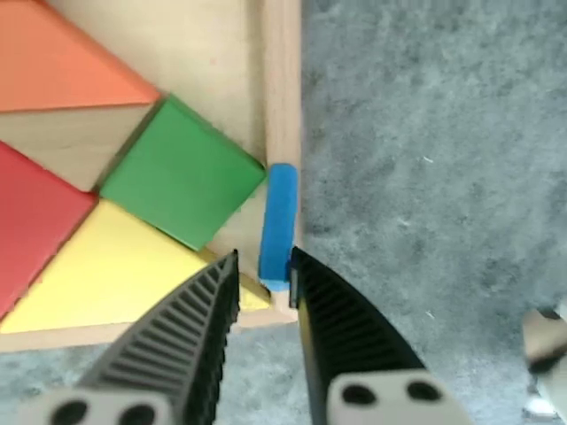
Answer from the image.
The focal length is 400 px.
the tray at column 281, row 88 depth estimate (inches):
4.2
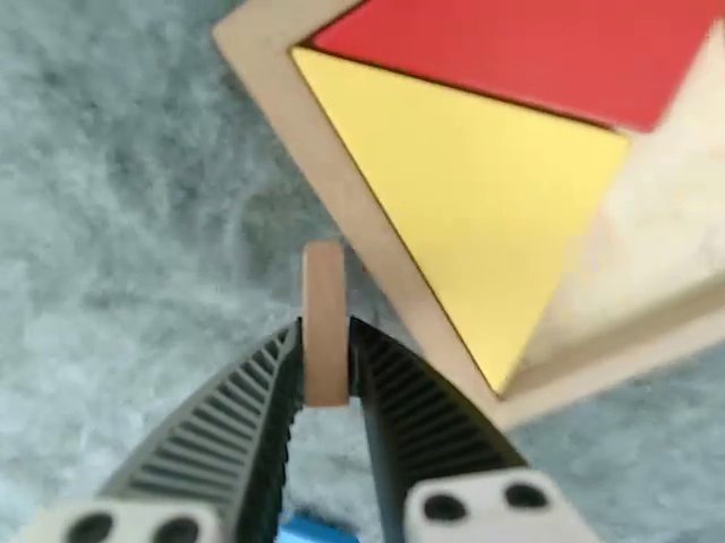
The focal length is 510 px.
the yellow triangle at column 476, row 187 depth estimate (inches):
3.8
